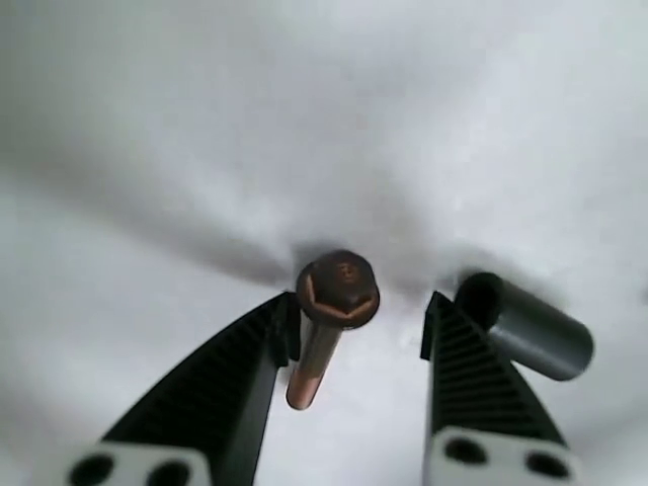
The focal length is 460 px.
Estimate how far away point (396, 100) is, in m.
0.099
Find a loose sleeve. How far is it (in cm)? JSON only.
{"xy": [527, 324], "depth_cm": 13.1}
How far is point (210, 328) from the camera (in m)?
0.150
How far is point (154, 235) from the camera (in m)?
0.124
